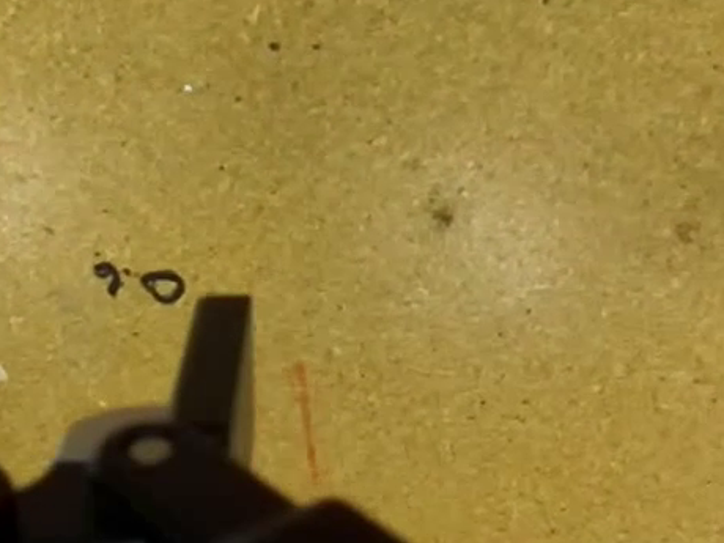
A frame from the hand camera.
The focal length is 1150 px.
distance camera pixel (454, 359)
No need to be exact. Estimated at 386 mm.
Estimate the distance between the camera and pixel (274, 329). No need to be exact. The depth is 389 mm.
Which is further into the scene, pixel (517, 400) or pixel (720, 121)? Pixel (517, 400) is more distant.
